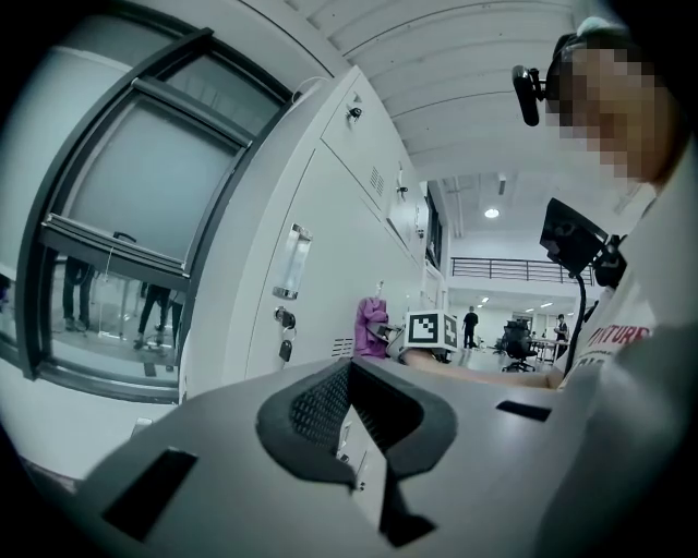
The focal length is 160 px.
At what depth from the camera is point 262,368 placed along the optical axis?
200mm

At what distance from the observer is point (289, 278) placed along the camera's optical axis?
234 millimetres

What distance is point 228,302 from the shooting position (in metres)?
0.19

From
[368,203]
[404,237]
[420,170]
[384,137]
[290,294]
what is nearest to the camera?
[290,294]

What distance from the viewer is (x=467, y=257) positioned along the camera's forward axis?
18.763ft

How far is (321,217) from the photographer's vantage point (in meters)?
0.27

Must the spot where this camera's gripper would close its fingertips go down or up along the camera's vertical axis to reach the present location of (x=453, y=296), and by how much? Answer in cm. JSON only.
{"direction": "down", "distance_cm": 79.8}

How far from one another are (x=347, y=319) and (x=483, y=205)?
22.219ft

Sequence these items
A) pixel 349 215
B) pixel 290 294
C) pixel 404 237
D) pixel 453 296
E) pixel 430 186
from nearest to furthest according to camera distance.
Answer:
1. pixel 290 294
2. pixel 349 215
3. pixel 404 237
4. pixel 430 186
5. pixel 453 296

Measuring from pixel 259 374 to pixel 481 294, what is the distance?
25.289 feet

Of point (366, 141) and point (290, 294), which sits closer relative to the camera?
point (290, 294)

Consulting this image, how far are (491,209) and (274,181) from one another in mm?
7030

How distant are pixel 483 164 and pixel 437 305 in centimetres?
153.0

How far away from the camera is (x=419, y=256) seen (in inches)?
33.25

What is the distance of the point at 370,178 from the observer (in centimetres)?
39.6

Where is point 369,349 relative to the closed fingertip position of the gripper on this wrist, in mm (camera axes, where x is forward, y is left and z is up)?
(246, -37, -110)

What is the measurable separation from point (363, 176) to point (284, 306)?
0.35 m

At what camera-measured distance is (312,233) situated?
262 mm

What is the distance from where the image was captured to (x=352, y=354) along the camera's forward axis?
0.39 m

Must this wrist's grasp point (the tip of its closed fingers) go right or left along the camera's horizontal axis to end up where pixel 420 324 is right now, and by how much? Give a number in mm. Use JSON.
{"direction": "right", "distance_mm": 116}

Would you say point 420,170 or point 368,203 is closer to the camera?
point 368,203

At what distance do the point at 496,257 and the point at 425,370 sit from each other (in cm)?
742.8

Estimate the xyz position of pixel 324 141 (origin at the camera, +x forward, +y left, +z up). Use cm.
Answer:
(25.9, 4.8, 26.1)

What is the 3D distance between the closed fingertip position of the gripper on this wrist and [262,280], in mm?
159

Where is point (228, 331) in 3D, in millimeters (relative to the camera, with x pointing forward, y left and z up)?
(168, 146, -65)

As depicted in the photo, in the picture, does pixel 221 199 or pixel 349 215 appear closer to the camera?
pixel 349 215

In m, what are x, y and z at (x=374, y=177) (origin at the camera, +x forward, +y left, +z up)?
(0.414, -0.070, 0.280)
